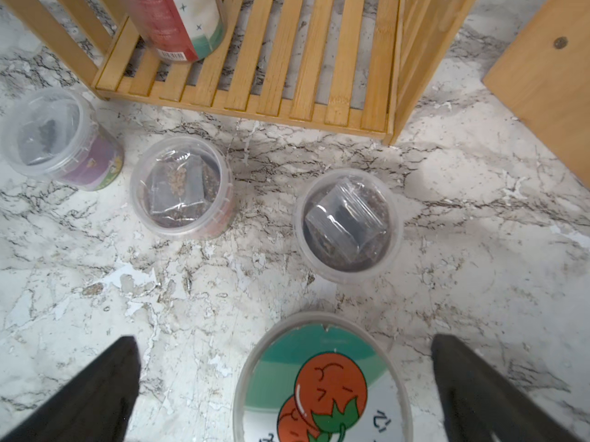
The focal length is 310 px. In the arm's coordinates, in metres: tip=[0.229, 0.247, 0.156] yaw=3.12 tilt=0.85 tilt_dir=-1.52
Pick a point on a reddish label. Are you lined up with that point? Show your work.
Reddish label: pixel (164, 26)
Spot straight below the gripper: (289, 342)
Gap right in the image ≈ -0.105 m
Gap up in the image ≈ 0.219 m
Image right, in the arm's axes = (cos(yaw), sin(yaw)) = (cos(3.12), sin(3.12)) = (-1.000, 0.022)
Image up, in the arm's axes = (-sin(yaw), cos(yaw)) = (-0.022, -1.000)
Move = gap right × image right + gap up × image up = -0.105 × (-1.000, 0.022) + 0.219 × (-0.022, -1.000) = (0.100, -0.221) m
Goal = tip + move = (0.229, 0.247) + (0.100, -0.221) = (0.329, 0.026) m
Length of the move = √(0.100² + (-0.221)²) = 0.243 m
Lined up (within 0.02 m)? 0.243 ≥ 0.02, so no
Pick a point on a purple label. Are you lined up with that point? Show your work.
Purple label: pixel (96, 160)
Spot straight below the gripper: (289, 342)
Gap right in the image ≈ -0.162 m
Gap up in the image ≈ 0.120 m
Image right, in the arm's axes = (cos(yaw), sin(yaw)) = (cos(3.12), sin(3.12)) = (-1.000, 0.022)
Image up, in the arm's axes = (-sin(yaw), cos(yaw)) = (-0.022, -1.000)
Move = gap right × image right + gap up × image up = -0.162 × (-1.000, 0.022) + 0.120 × (-0.022, -1.000) = (0.159, -0.124) m
Goal = tip + move = (0.229, 0.247) + (0.159, -0.124) = (0.388, 0.123) m
Length of the move = √(0.159² + (-0.124)²) = 0.202 m
Lined up (within 0.02 m)? 0.202 ≥ 0.02, so no
